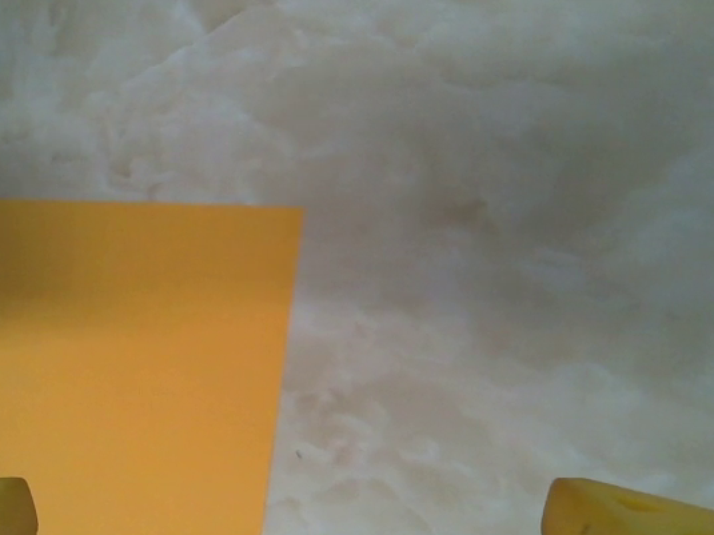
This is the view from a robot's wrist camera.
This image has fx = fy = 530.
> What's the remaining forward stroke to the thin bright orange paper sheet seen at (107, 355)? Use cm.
~13.3 centimeters
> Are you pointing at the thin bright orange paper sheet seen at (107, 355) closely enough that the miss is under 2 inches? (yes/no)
No
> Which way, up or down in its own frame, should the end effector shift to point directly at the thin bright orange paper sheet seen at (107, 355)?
Down
